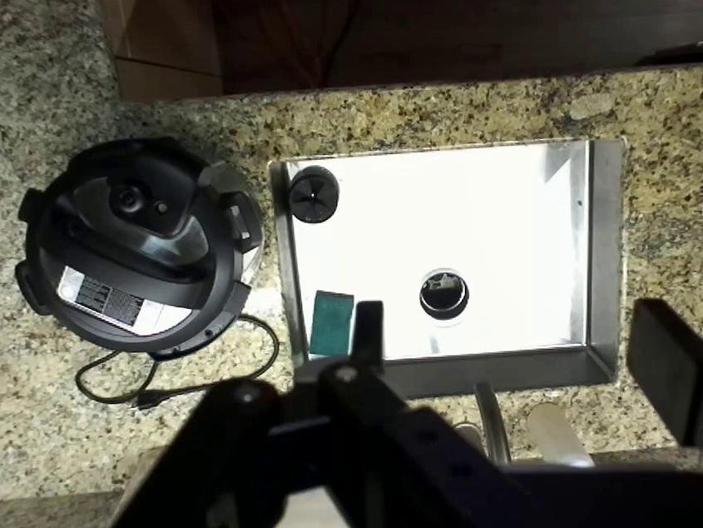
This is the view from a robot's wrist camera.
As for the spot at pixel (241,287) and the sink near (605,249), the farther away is the sink near (605,249).
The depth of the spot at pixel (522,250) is 1.07 m.
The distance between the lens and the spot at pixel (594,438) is 0.97 m.
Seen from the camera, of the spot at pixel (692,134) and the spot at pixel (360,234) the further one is the spot at pixel (360,234).
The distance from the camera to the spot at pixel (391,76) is 1.62 m.
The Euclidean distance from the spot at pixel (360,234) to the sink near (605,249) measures 0.41 m.
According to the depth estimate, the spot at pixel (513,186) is 1.04 m from the camera.
